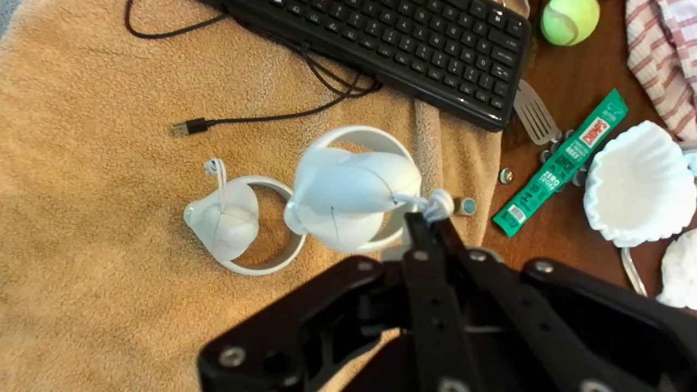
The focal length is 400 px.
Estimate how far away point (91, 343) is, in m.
0.345
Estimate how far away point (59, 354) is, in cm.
33.8
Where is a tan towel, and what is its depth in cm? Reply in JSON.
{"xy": [109, 228], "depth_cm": 35.5}
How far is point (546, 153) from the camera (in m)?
0.497
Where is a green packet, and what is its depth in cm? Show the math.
Pixel: (562, 164)
Opposite edges: (552, 154), (574, 174)
Span in pixels = √((574 − 552)² + (174 − 154)²) = 30 px
Real span ≈ 3.5 cm
Depth = focal length × real span ÷ span in pixels = 400 × 3.5 ÷ 30 = 46.7 cm
